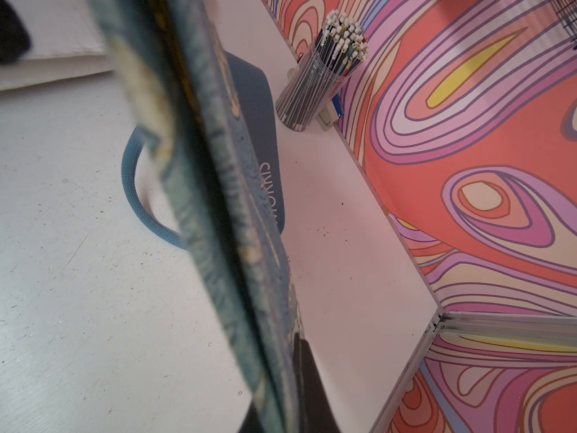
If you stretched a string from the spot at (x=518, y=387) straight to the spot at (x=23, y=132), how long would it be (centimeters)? 83.0
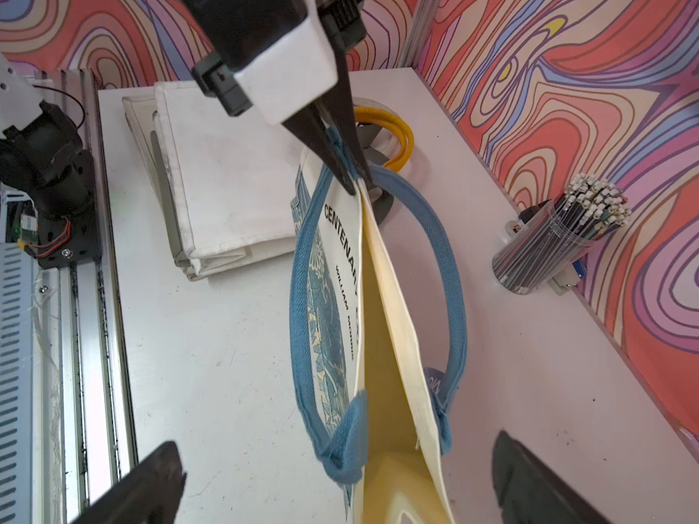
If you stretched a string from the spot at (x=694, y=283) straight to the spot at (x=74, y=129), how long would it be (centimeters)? 86.6
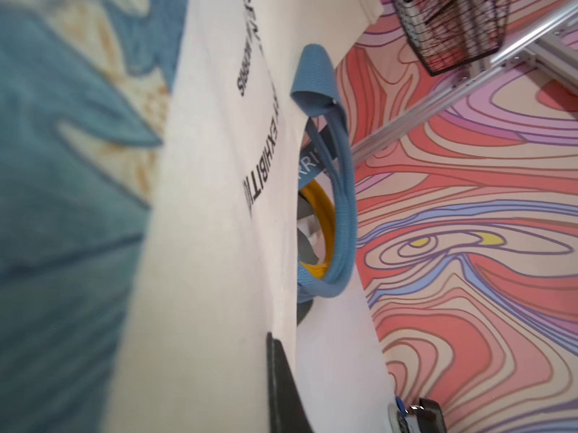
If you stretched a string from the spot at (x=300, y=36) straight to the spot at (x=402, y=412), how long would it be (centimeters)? 49.5
